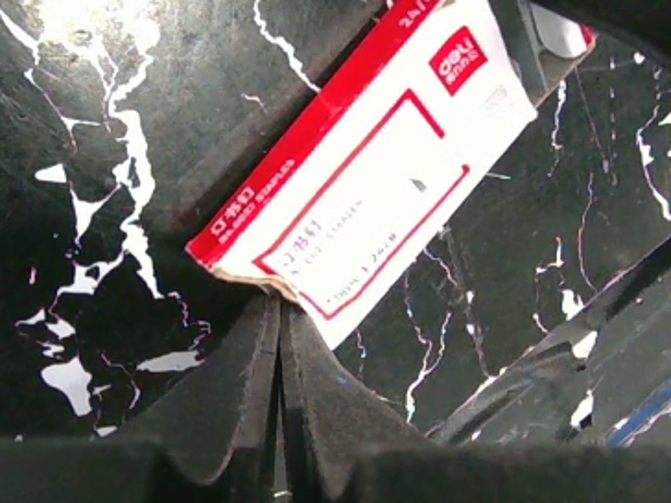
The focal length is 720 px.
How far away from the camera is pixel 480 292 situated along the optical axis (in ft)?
0.620

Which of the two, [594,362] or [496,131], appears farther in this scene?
[594,362]

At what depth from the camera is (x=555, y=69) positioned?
0.485 ft

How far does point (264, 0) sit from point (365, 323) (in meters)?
0.080

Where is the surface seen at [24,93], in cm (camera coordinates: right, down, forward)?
(-4.7, -2.4, 10.5)

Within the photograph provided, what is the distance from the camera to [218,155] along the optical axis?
0.128 metres

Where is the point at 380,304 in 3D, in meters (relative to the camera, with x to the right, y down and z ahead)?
(0.010, 0.012, 0.170)

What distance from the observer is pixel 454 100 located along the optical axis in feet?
0.450

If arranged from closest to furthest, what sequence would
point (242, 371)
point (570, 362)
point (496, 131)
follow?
point (242, 371)
point (496, 131)
point (570, 362)

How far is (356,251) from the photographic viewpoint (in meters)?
0.142

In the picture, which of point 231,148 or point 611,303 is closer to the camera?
point 231,148

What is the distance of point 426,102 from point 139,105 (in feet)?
0.172

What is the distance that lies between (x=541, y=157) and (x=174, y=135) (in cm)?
9.6

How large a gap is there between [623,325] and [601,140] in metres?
0.084

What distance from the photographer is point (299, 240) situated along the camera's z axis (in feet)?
0.442

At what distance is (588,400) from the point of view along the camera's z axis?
25.6 cm

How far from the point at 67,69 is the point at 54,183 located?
0.74 inches

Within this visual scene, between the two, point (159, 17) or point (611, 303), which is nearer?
point (159, 17)

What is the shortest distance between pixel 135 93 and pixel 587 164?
0.402 feet

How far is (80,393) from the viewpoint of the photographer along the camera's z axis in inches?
5.30

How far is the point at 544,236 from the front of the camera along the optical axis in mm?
193

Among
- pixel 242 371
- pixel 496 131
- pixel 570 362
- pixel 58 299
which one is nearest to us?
pixel 242 371

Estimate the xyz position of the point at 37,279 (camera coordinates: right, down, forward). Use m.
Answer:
(-0.051, 0.005, 0.119)
